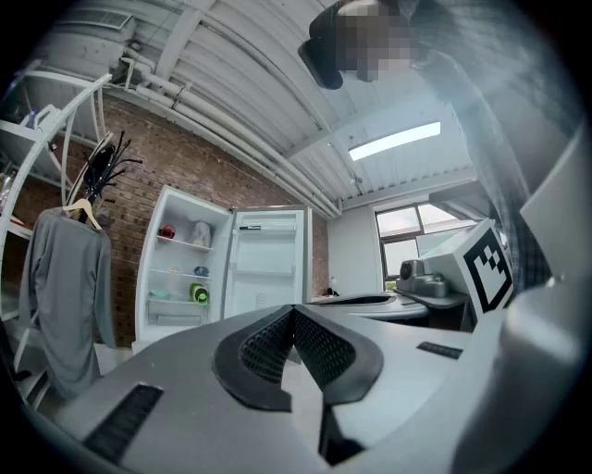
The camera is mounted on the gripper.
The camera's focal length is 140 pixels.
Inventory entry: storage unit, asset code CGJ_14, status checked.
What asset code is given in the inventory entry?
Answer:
The asset code is CGJ_14.
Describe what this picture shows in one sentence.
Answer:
A wide-angle view past a gripper shows a room with a brick wall, an open fridge with a few items inside, a grey garment on a hanger, and a person leaning in at the top right.
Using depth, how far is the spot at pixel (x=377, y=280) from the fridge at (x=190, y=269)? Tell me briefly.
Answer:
~3.08 metres
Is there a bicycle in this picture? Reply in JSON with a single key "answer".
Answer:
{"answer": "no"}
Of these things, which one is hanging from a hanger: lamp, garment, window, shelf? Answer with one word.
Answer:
Garment
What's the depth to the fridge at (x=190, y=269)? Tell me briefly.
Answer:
Around 0.97 metres.
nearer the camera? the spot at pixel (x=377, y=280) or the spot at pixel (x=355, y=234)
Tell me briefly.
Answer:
Going with the spot at pixel (x=377, y=280).
